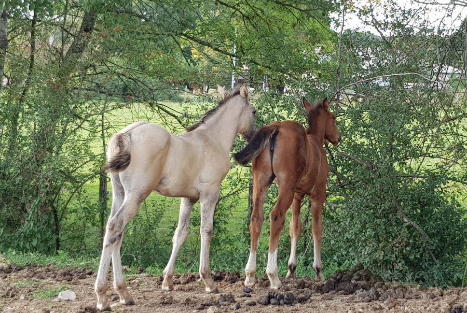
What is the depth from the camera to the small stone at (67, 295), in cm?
500.8
